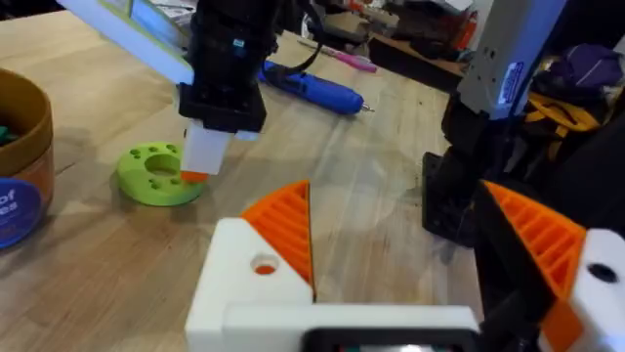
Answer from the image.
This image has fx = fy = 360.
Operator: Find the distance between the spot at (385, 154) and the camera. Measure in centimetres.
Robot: I'd say 57.2 centimetres.
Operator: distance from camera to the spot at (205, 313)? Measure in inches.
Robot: 3.7 inches, roughly.
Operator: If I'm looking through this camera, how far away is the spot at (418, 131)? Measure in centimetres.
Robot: It's 68.5 centimetres away.
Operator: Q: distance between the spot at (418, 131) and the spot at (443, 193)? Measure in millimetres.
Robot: Around 232 millimetres.
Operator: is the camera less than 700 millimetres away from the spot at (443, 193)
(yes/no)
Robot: yes
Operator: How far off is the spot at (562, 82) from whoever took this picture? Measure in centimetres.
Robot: It's about 158.2 centimetres away.
